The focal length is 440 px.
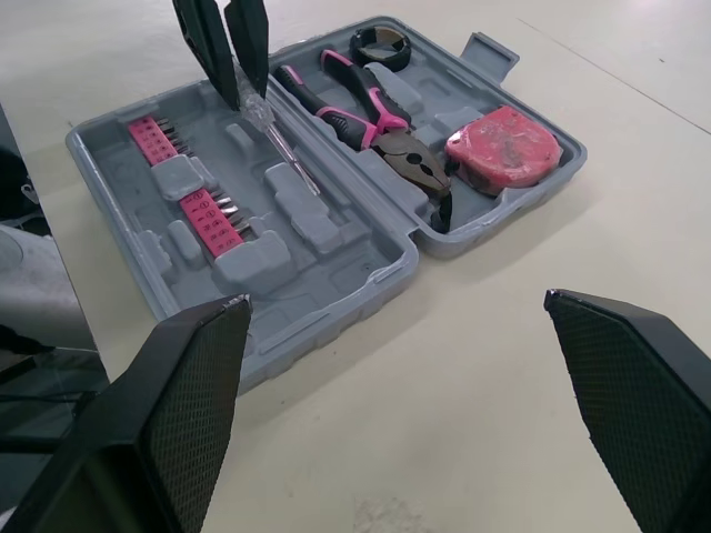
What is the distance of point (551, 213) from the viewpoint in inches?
10.00

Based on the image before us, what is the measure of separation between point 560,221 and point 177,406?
0.239 meters

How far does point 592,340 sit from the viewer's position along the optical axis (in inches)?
3.30

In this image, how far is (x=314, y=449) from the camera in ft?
0.594

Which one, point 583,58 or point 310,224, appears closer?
point 310,224

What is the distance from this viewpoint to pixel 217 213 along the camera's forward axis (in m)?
0.231

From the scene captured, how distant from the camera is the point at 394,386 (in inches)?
7.71

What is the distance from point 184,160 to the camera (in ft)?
0.821

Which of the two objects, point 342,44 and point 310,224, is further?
point 342,44

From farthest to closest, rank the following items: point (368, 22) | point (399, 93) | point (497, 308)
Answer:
1. point (368, 22)
2. point (399, 93)
3. point (497, 308)

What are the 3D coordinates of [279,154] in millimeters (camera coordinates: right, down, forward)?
(-49, -68, 265)

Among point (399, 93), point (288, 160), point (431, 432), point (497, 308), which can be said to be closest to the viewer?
point (431, 432)

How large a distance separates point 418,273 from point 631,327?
16.0 cm

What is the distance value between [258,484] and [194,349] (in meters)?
0.128

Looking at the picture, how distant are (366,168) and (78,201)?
174 mm

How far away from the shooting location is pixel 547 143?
9.87 inches

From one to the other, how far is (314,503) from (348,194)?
0.149m

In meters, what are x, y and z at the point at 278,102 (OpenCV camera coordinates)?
(-0.053, -0.107, 0.282)

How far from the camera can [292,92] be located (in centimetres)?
29.5

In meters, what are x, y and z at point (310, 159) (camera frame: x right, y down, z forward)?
(-0.030, -0.064, 0.258)

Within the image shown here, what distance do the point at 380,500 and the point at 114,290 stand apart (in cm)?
16.6

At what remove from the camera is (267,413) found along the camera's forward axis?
18.8 cm
